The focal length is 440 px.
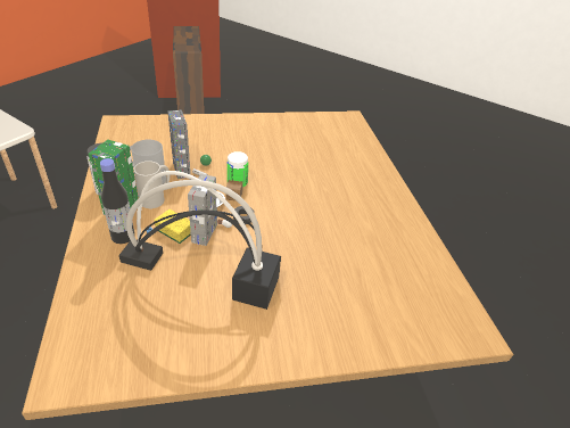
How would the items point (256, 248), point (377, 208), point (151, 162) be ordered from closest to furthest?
point (256, 248)
point (151, 162)
point (377, 208)

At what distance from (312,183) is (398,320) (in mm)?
530

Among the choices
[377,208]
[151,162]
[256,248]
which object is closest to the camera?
[256,248]

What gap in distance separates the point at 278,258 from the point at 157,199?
1.386ft

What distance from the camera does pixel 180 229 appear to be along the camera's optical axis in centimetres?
112.2

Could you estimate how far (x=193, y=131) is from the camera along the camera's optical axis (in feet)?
5.121

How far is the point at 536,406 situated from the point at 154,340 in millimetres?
1522

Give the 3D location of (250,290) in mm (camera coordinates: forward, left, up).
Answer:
(971, 76, -170)

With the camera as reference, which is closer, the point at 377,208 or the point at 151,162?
the point at 151,162

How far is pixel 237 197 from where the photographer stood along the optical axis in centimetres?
87.9

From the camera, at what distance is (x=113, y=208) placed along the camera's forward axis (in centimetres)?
104.1

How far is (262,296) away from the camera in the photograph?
3.193 feet

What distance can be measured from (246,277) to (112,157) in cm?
44.4

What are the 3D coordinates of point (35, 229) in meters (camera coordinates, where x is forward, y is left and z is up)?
(2.180, 1.250, -0.077)

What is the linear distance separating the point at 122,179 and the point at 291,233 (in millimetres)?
465

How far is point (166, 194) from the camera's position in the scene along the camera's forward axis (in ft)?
4.212

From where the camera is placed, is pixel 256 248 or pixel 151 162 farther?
pixel 151 162

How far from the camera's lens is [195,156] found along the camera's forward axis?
1442 millimetres

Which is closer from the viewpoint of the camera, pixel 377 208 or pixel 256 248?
pixel 256 248

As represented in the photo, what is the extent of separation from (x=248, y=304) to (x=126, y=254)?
321 millimetres

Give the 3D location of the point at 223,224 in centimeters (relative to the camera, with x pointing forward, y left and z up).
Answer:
(118.7, 16.7, -2.9)

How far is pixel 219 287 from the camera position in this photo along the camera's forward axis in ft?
3.403

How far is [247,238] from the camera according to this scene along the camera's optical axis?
3.185 feet
